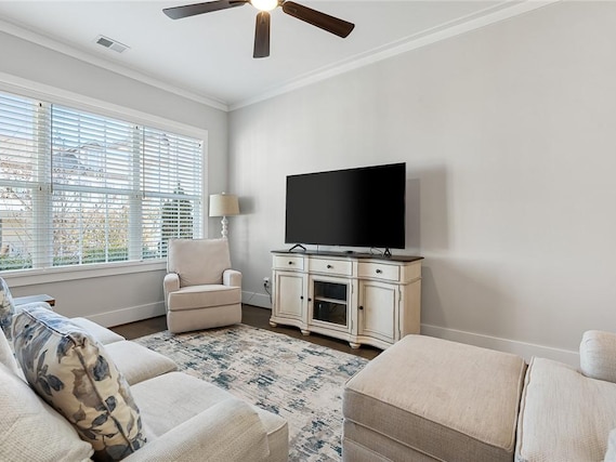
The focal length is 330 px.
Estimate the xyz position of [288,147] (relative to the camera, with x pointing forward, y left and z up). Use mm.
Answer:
(4016, 238, 1007)

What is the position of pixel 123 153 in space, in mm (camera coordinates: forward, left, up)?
(3641, 2034, 860)

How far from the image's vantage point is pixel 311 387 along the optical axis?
2188mm

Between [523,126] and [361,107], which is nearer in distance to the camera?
[523,126]

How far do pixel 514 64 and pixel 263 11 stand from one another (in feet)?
6.52

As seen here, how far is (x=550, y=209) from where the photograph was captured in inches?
99.0

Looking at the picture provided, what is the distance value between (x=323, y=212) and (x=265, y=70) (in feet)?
5.68

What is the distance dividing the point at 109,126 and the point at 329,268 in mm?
2768

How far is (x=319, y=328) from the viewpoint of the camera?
10.6ft

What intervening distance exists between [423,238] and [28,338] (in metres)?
2.87

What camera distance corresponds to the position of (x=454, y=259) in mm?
2930

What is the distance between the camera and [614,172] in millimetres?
2300

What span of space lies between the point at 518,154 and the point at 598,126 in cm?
49

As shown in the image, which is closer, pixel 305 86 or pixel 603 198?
pixel 603 198

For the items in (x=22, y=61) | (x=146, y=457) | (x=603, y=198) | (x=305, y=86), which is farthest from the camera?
(x=305, y=86)

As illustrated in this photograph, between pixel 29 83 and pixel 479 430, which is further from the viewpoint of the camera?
pixel 29 83

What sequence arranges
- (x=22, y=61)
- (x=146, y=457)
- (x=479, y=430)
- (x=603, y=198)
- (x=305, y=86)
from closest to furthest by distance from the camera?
1. (x=146, y=457)
2. (x=479, y=430)
3. (x=603, y=198)
4. (x=22, y=61)
5. (x=305, y=86)

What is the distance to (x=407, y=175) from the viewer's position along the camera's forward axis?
124 inches

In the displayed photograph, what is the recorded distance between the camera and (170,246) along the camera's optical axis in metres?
3.67

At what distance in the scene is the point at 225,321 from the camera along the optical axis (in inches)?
134

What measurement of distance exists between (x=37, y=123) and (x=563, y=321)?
4.68m

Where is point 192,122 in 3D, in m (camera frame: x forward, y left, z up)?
(4.27, 1.50, 1.40)

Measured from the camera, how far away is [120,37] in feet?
9.87
